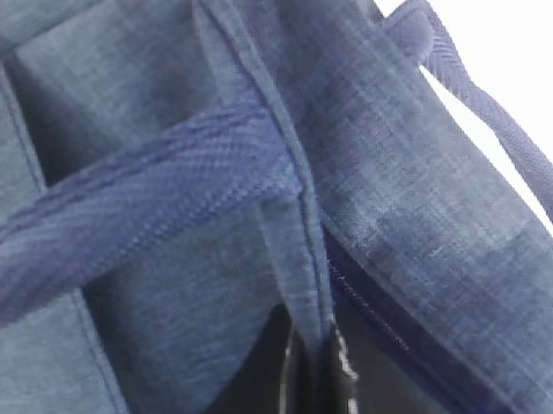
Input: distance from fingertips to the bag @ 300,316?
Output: 2.4 cm
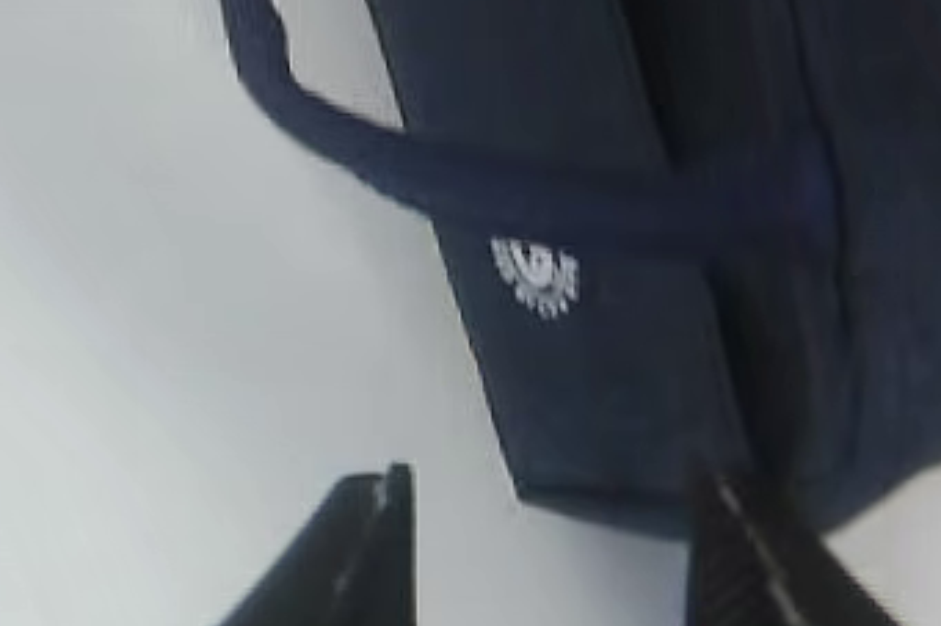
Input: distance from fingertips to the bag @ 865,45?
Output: 14.8 cm
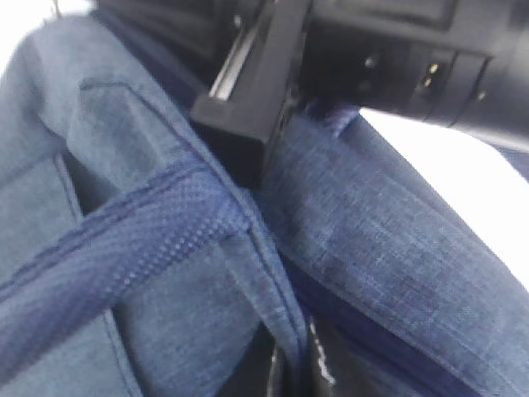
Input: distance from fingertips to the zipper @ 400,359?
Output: 2.5 cm
